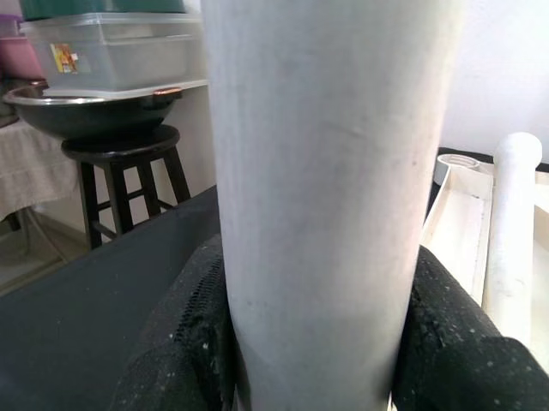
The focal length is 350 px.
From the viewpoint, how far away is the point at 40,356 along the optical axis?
22.0 cm

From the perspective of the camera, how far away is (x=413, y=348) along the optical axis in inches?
2.47

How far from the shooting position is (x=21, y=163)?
873 millimetres

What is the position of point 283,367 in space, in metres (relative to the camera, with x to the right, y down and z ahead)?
(0.002, 0.029, 0.061)

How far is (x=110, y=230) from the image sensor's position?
0.869 m

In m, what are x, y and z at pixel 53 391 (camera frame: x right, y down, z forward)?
(-0.128, 0.109, 0.201)

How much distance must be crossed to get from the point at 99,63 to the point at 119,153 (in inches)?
6.56

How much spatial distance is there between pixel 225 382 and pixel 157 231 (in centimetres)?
30.0

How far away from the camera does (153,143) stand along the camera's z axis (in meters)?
0.733

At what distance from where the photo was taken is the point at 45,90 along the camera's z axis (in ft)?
2.340

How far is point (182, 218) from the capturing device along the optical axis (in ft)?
1.211

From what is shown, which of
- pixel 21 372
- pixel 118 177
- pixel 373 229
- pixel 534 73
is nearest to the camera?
pixel 373 229

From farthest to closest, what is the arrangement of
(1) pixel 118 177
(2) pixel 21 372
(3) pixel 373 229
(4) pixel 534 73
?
(1) pixel 118 177 → (4) pixel 534 73 → (2) pixel 21 372 → (3) pixel 373 229

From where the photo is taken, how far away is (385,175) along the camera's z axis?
0.169 ft

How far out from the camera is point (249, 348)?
0.064 metres

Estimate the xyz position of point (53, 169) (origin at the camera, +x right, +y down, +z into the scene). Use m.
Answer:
(-0.602, -0.089, 0.944)

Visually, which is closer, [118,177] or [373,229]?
[373,229]

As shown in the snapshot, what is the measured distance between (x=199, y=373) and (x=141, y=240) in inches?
11.59

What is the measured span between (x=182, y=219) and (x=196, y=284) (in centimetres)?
31.1

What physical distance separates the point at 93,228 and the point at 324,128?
97.4cm

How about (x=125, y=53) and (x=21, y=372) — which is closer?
(x=21, y=372)

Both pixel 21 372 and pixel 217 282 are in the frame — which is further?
pixel 21 372
